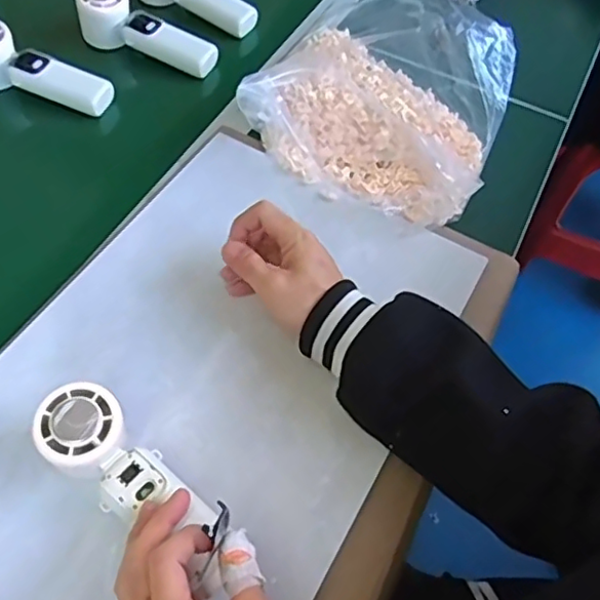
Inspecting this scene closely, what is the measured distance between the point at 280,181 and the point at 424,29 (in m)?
0.228

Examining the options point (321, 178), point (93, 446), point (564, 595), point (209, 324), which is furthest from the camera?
point (321, 178)

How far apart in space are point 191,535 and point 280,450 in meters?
0.116

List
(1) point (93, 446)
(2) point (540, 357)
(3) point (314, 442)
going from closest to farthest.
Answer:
1. (1) point (93, 446)
2. (3) point (314, 442)
3. (2) point (540, 357)

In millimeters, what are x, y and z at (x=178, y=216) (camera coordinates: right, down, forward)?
(-111, -76, 566)

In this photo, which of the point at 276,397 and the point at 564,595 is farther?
the point at 276,397

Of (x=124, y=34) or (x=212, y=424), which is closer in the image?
(x=212, y=424)

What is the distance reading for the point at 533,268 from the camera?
1.355 m

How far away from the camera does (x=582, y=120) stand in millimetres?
1099

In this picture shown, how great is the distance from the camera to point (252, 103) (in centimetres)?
58.7

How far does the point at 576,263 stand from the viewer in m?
1.347

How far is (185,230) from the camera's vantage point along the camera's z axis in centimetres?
56.0

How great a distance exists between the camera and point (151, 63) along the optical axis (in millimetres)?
726

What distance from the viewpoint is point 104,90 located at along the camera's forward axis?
2.155ft

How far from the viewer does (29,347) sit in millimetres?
478

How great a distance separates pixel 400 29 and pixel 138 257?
0.382 m

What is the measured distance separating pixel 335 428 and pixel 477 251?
8.75 inches

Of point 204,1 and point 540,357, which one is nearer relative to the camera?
point 204,1

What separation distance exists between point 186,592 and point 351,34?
2.071 ft

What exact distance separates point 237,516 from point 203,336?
0.486 feet

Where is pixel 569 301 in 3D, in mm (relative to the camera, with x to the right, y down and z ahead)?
(594, 2, 1365)

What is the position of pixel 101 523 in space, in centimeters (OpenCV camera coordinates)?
(-13.6, 15.3, 42.6)

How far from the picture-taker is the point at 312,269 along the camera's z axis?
46.3cm
